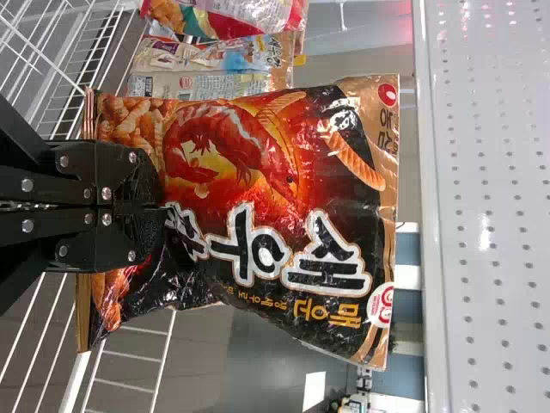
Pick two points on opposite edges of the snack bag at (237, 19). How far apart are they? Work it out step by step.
Actual span ≈ 20.3 cm
Edge pixels: (155, 19), (305, 19)
Apparent span = 305 − 155 = 150 px
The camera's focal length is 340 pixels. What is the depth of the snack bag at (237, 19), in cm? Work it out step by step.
Depth = focal length × actual span / apparent span = 340 × 20.3 / 150 = 46.0 cm
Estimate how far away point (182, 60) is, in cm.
39.6
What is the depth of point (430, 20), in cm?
41.9
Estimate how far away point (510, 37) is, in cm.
38.0
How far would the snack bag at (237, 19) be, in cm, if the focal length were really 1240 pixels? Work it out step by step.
Depth = focal length × actual span / apparent span = 1240 × 20.3 / 150 = 167.8 cm
